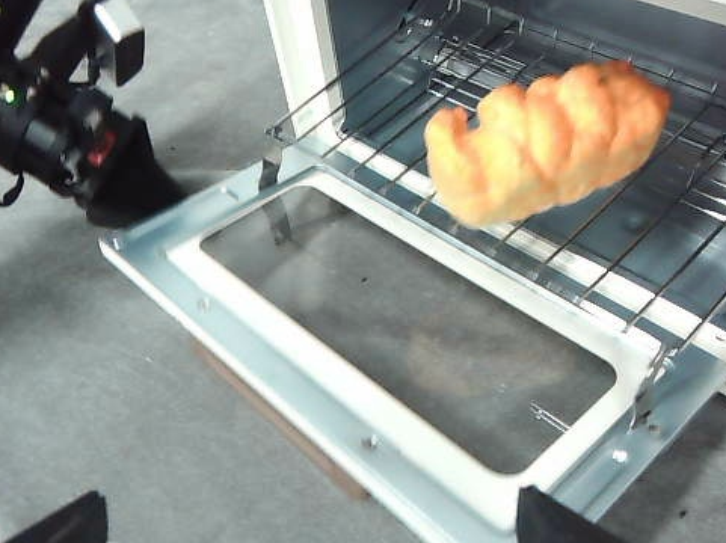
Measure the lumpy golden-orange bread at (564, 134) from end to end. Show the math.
Real span ≈ 10.9 cm
Opposite edges: (432, 179), (669, 100)
Span in pixels = √((669 - 432)² + (179 - 100)²) = 250 px
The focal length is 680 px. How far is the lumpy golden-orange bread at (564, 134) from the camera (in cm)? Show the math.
Depth = focal length × real span / span in pixels = 680 × 10.9 / 250 = 29.6 cm
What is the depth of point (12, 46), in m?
0.372
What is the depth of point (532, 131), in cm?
29.7
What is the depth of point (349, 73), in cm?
42.3
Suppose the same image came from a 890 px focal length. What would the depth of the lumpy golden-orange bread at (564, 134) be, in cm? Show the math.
Depth = focal length × real span / span in pixels = 890 × 10.9 / 250 = 38.8 cm
